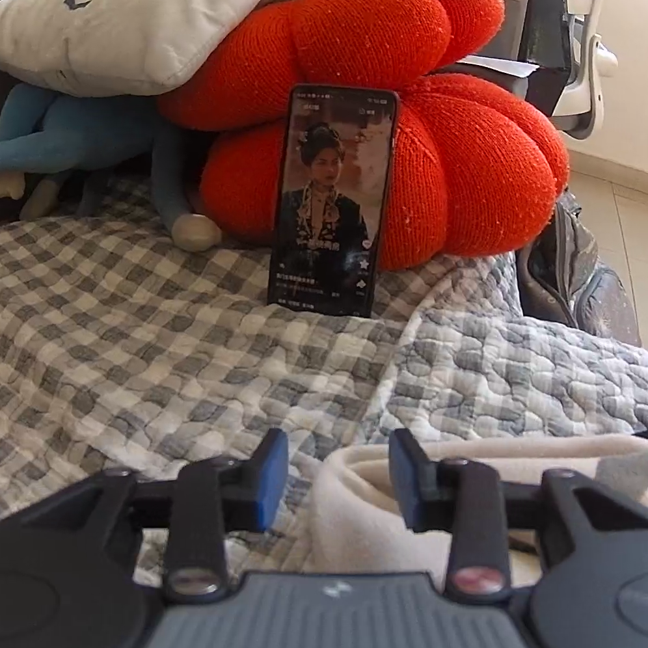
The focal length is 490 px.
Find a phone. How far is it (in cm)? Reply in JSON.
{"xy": [336, 164], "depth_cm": 31.3}
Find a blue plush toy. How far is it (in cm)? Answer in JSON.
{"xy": [47, 131], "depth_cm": 39.1}
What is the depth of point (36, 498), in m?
0.214
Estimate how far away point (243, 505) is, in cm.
9.3
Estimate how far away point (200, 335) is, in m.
0.326
